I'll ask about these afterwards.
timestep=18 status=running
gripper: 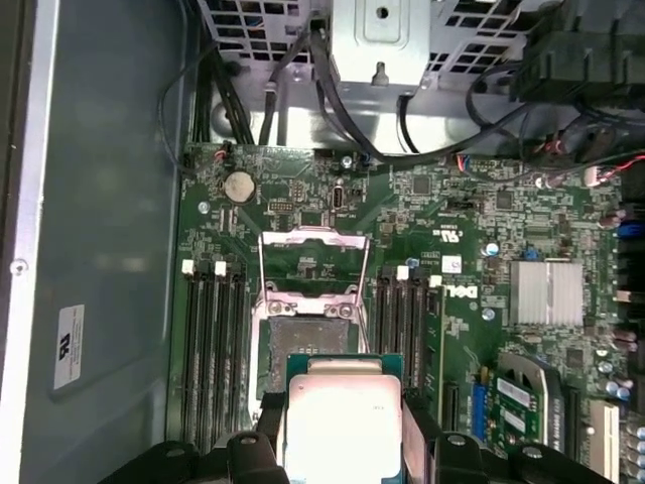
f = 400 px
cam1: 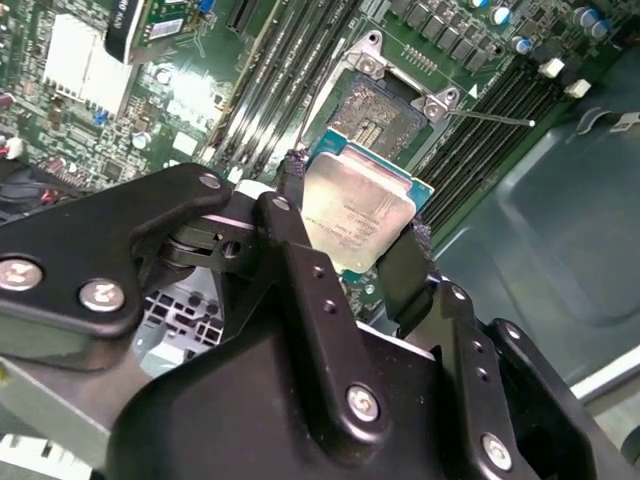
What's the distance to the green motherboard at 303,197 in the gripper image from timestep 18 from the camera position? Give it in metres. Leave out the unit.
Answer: 0.271
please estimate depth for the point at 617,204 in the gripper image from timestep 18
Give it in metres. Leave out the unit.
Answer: 0.277
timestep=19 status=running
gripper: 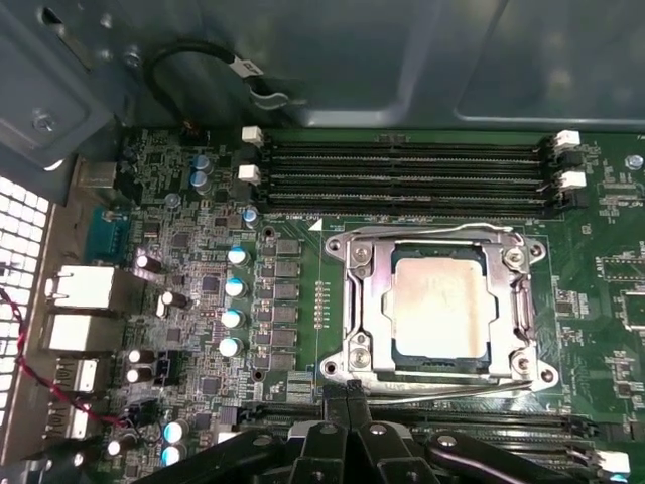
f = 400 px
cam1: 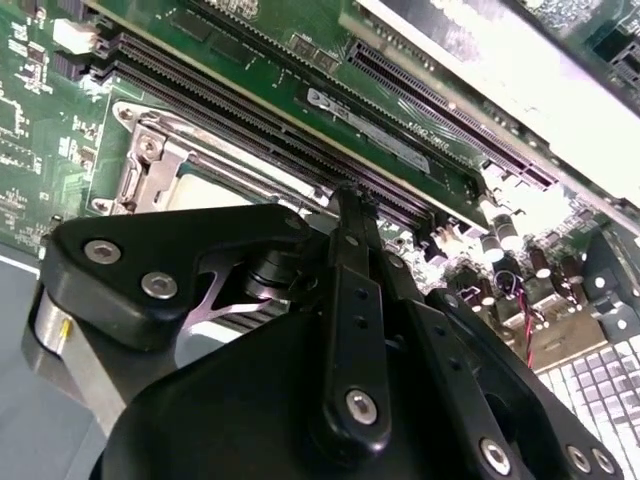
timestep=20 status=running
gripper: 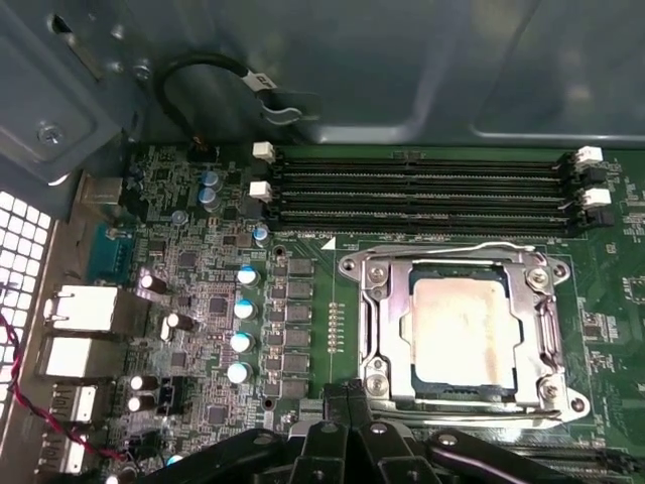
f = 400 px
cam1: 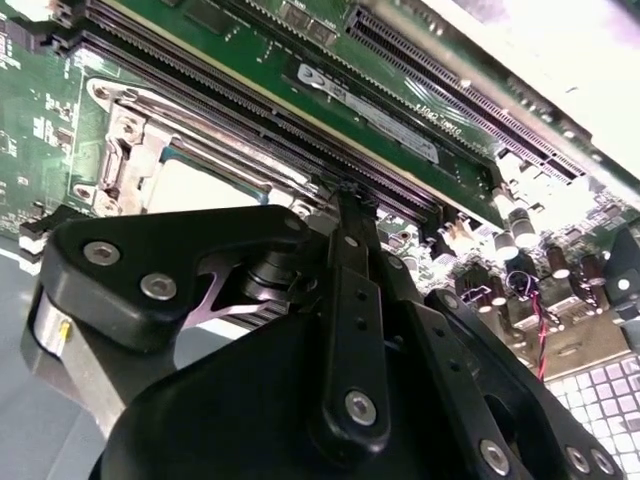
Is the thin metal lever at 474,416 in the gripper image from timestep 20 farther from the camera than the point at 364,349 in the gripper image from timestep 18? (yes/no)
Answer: no
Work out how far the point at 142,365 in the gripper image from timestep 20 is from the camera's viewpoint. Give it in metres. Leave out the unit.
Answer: 0.172
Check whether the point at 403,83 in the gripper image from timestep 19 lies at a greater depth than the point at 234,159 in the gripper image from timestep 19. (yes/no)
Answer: no
